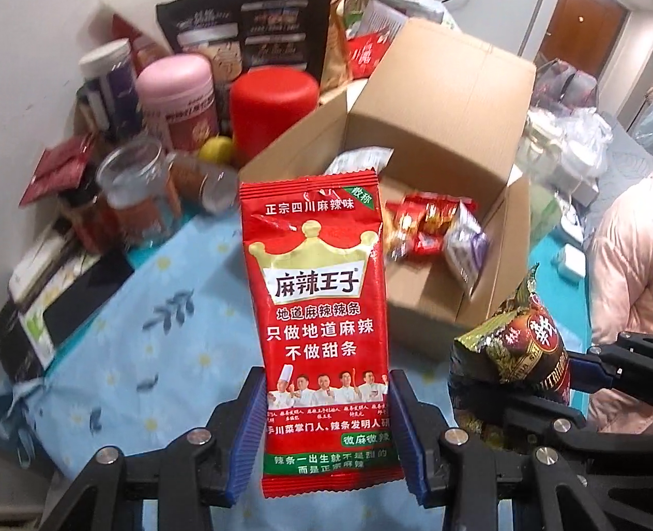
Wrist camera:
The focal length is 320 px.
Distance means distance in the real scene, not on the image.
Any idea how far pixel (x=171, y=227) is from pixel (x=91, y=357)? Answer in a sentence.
In the real scene, pixel (x=171, y=227) and pixel (x=91, y=357) are separated by 0.18 m, point to point.

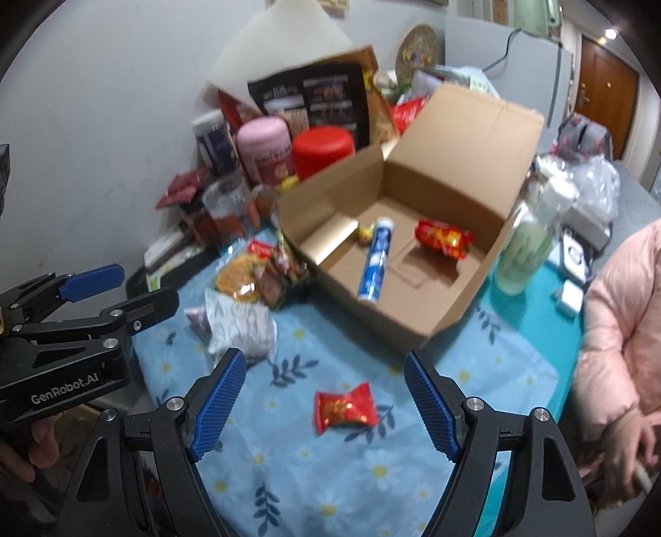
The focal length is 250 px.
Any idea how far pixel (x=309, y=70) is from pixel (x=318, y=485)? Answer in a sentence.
In the real scene, pixel (x=309, y=70) and pixel (x=318, y=485) are separated by 0.62 m, point to point.

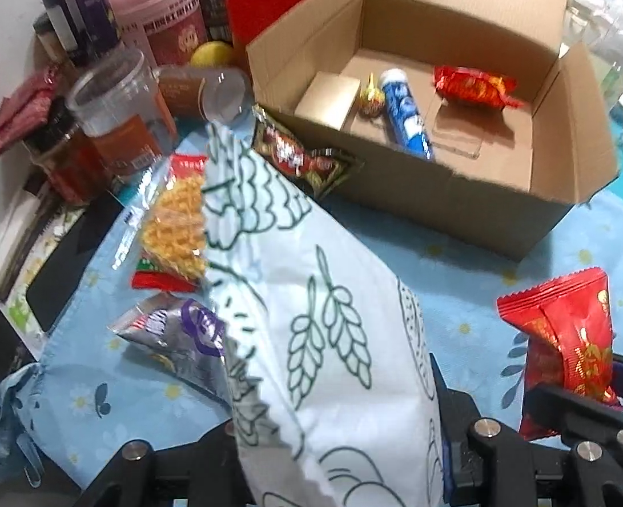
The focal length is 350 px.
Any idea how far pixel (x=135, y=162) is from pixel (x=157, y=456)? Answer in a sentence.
In the real scene, pixel (x=135, y=162) and pixel (x=157, y=456) are separated by 0.29 m, point to point.

